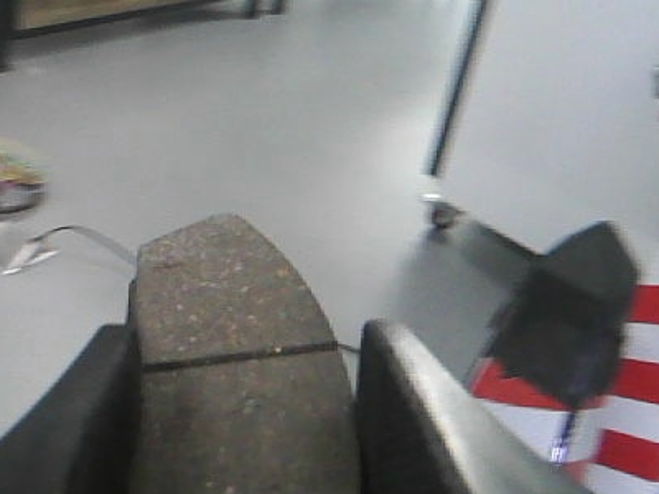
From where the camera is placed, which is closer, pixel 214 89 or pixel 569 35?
pixel 569 35

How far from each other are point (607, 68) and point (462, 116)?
362 millimetres

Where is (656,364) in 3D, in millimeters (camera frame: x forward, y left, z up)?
(1228, -459, -163)

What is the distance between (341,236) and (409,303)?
27.2 centimetres

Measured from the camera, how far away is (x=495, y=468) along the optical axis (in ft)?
0.284

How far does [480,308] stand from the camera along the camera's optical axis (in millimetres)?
1869

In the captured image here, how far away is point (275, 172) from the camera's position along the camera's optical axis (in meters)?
2.222

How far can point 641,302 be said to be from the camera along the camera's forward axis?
1.206 m

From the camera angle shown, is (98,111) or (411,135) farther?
(411,135)

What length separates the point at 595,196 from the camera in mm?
1720

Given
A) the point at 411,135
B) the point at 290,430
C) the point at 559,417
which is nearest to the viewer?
the point at 290,430

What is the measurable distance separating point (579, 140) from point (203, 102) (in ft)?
4.002

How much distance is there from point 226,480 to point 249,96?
8.366 feet

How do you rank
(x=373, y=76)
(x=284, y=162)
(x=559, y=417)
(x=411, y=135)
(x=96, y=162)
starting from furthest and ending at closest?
(x=373, y=76), (x=411, y=135), (x=284, y=162), (x=96, y=162), (x=559, y=417)

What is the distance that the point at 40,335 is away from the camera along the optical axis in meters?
1.563

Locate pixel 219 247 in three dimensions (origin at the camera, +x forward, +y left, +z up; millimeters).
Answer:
(136, 18, 0)

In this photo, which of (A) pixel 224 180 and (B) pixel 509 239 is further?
(A) pixel 224 180

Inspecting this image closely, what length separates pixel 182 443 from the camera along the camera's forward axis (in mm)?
109

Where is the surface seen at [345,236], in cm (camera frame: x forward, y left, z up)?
(202.4, -3.8, 2.7)

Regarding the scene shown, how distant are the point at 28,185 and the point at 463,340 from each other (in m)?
1.078

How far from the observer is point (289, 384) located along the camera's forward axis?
0.114 m

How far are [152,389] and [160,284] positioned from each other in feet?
0.069

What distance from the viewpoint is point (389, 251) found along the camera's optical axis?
1997 millimetres
